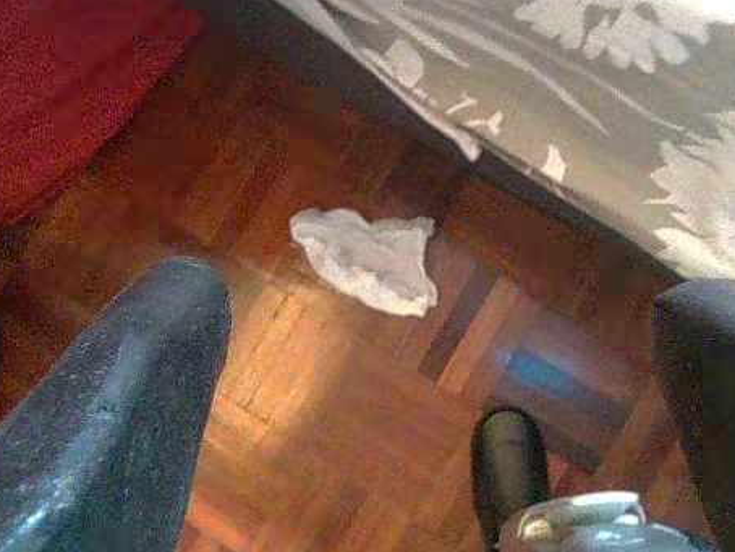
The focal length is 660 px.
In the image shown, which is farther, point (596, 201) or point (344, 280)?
point (344, 280)

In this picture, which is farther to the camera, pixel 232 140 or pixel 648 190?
pixel 232 140

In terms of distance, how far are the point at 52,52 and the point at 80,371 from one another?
613 millimetres

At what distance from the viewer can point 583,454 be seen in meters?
0.646

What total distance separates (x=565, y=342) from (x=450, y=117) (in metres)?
0.322

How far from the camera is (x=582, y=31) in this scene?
0.301m

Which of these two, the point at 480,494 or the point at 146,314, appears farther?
the point at 480,494

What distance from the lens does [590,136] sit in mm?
378

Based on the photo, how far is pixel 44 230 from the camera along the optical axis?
2.456 ft

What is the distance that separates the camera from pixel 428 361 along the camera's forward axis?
0.674 meters

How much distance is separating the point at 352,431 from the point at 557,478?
211 mm

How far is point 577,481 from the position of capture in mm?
644

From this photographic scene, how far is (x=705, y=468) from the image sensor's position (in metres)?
0.086

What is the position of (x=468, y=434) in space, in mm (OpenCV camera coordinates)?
(102, 160, 662)

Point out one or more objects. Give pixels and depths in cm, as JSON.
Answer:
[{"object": "crumpled white tissue", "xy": [369, 254], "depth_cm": 67.3}, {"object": "wooden floor", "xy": [327, 445], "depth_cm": 68.3}]

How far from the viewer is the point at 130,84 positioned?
2.268 ft

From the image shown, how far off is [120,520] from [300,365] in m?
0.634

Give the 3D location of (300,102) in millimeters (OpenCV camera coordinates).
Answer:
(-72, -187, 711)
